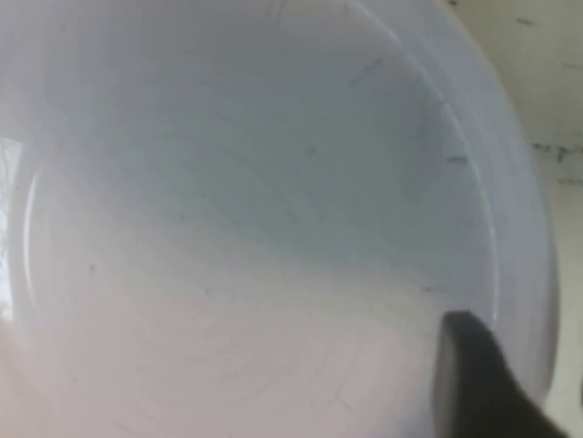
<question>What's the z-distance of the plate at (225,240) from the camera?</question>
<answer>17.5 centimeters</answer>
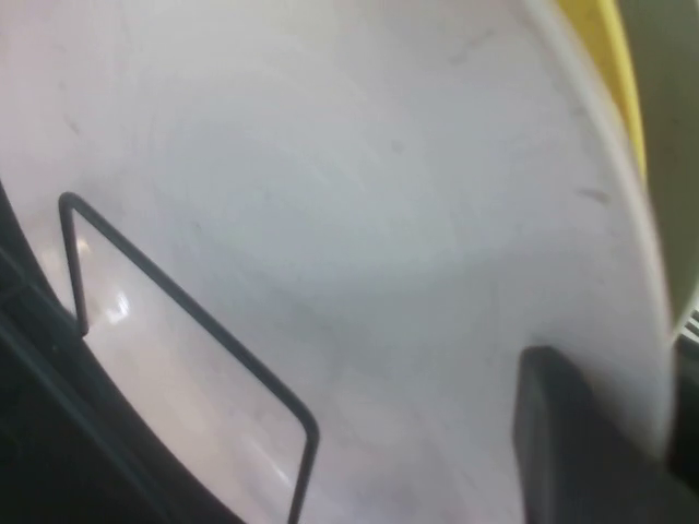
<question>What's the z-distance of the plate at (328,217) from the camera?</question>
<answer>13.7 centimeters</answer>
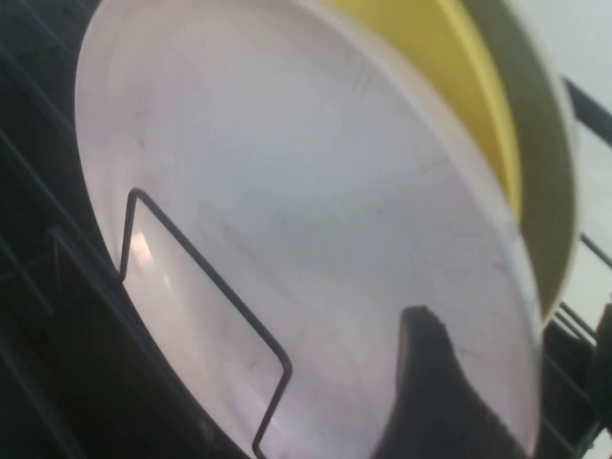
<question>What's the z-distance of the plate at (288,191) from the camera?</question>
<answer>17.6 centimeters</answer>
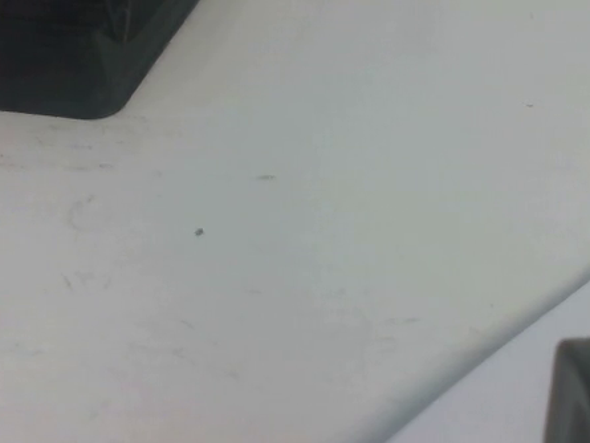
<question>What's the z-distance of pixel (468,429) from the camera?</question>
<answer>25.2 centimeters</answer>
